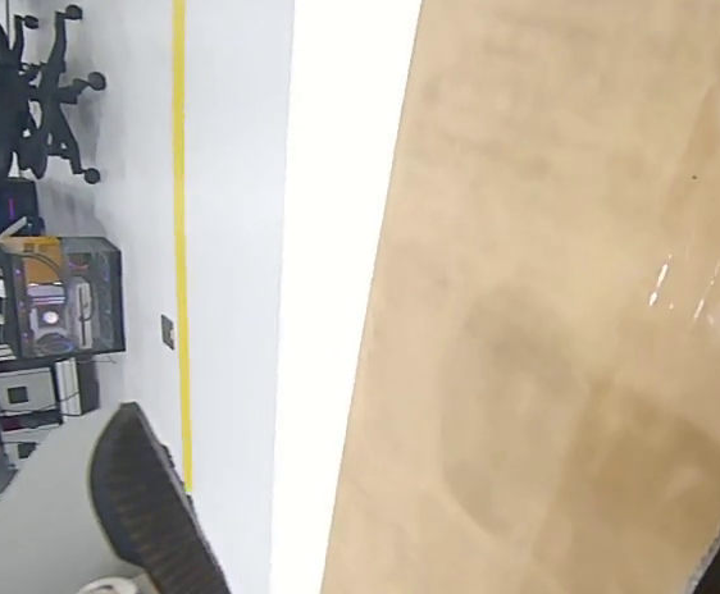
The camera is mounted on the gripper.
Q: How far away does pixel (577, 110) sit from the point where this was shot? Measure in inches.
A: Roughly 4.6 in.
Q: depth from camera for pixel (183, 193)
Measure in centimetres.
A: Around 225.1 cm.
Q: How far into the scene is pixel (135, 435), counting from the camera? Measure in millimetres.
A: Close to 111 mm.
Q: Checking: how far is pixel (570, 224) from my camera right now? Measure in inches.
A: I'd say 4.5 in.
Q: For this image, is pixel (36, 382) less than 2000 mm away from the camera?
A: Nope
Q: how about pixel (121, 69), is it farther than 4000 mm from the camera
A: Nope
